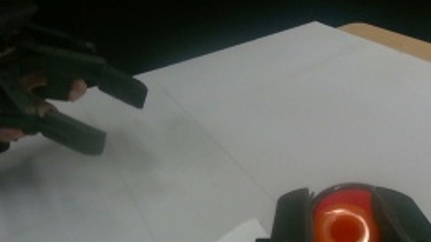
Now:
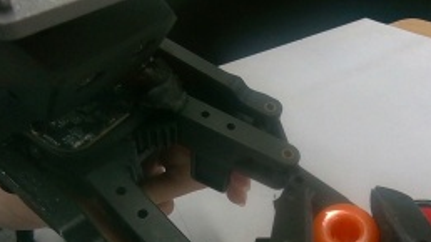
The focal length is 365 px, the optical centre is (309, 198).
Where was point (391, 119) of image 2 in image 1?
[333, 115]
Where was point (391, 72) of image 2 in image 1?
[336, 72]
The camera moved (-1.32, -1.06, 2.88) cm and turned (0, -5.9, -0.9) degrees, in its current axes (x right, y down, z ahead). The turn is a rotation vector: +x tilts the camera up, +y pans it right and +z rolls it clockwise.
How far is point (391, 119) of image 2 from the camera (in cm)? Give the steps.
In image 1: (333, 115)
Lens distortion: small
Without the rotation = (333, 115) rotated by (0, 5.9, 0.9) degrees = (372, 115)
Parallax in x = 372 − 391 = -19 px
Pixels from centre = 372 − 309 = 63 px
Depth = (focal length × move right − pixels from centre × move ahead) / parallax = (365 × (-1.32) − 63 × 2.88) / (-19) = (-481.8 − 181.44) / (-19) = -663.24 / (-19) = 34.9 cm
